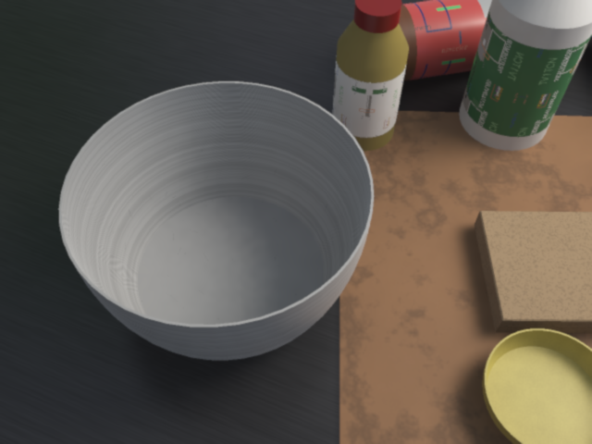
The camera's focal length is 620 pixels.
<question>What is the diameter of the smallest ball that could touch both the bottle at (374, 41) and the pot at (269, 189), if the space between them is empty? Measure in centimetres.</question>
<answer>5.5</answer>
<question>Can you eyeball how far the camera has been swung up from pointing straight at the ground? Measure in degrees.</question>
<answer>36</answer>
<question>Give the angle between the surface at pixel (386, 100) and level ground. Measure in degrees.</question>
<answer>90</answer>
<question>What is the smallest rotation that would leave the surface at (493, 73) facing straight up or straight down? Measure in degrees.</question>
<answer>90</answer>
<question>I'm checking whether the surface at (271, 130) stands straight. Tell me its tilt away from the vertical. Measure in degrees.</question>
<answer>10</answer>
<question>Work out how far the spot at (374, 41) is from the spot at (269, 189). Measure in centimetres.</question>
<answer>12.3</answer>
